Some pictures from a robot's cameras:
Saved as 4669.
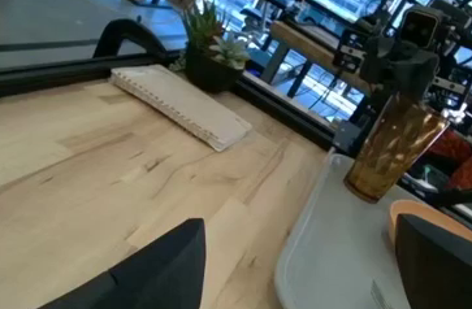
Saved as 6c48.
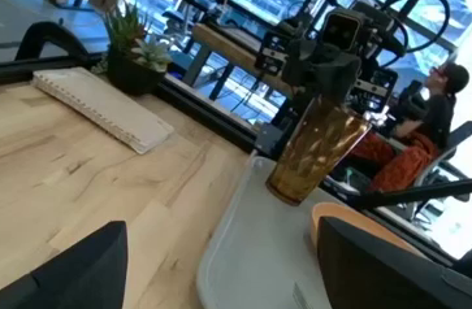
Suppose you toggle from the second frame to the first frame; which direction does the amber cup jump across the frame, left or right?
right
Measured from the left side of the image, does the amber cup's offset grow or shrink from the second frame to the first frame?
grow
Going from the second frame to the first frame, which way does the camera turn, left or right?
left
